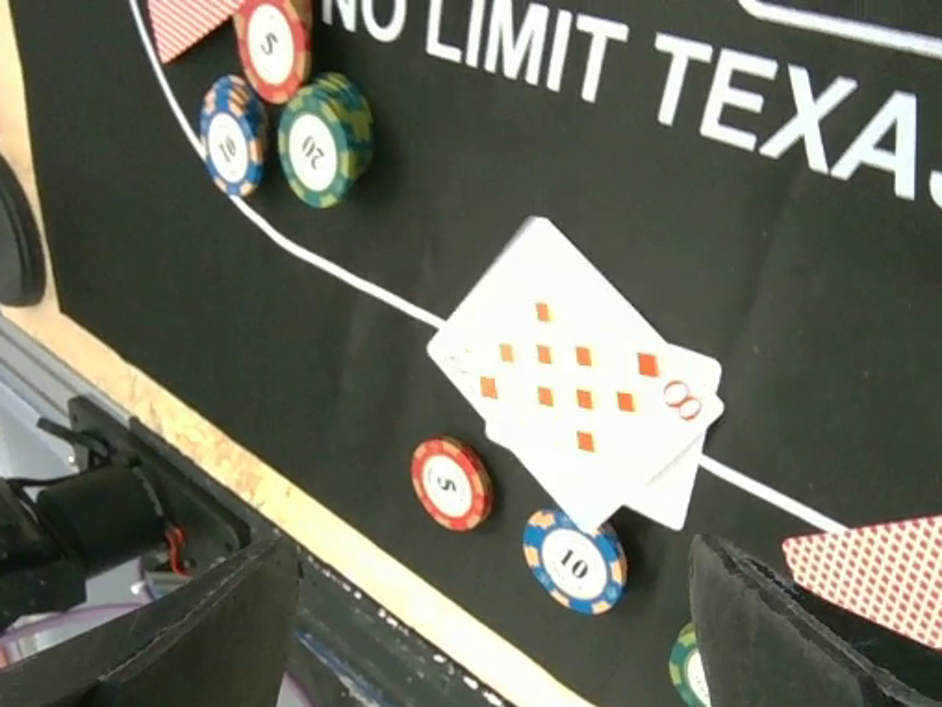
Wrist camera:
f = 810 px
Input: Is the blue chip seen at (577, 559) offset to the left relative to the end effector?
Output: no
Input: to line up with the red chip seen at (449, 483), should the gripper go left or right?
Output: left
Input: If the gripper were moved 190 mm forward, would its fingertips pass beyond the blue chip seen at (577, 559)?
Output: yes
